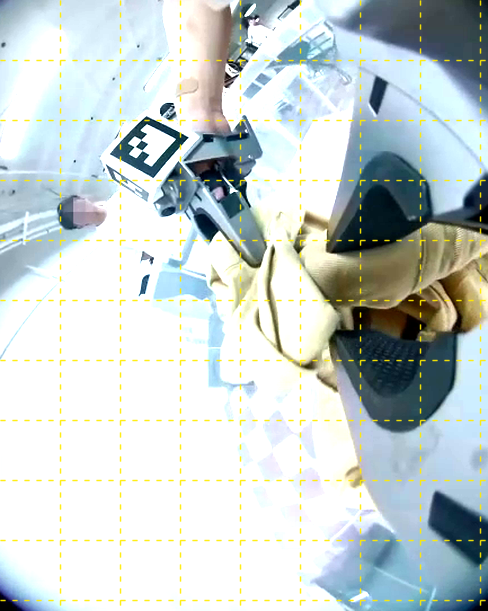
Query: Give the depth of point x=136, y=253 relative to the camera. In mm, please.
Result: 951 mm.
